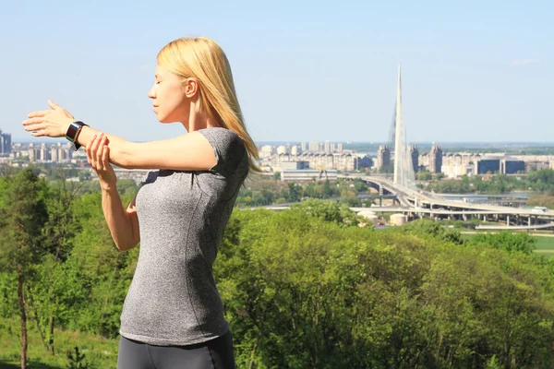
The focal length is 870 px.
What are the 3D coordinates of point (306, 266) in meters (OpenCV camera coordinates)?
(0.77, 2.16, 22.95)

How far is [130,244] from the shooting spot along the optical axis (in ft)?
7.16

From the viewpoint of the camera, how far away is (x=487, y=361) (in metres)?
23.9

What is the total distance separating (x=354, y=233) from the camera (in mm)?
33906

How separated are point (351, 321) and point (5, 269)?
333 inches

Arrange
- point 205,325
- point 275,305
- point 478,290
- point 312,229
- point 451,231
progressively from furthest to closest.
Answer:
1. point 451,231
2. point 312,229
3. point 478,290
4. point 275,305
5. point 205,325

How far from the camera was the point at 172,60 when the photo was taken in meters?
2.02

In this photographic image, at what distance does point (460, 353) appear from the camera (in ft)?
75.7

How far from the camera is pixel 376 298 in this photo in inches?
895

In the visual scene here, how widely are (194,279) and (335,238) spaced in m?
28.7

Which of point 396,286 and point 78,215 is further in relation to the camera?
point 78,215

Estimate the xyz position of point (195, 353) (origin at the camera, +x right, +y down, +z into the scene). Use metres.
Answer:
(-0.18, 0.37, 1.91)

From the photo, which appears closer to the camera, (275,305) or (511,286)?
(275,305)

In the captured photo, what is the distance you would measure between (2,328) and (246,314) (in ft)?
32.3

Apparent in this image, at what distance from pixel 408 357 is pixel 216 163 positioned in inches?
818

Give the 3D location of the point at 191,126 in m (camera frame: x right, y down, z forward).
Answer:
(-0.20, -0.14, 2.07)

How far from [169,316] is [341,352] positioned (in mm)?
19063

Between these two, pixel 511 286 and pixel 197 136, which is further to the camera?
pixel 511 286

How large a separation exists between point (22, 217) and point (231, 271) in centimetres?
517

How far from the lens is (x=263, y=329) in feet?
68.0

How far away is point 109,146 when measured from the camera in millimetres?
1991

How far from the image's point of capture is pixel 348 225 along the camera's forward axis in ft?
163

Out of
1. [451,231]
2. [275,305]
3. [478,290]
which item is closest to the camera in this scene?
[275,305]
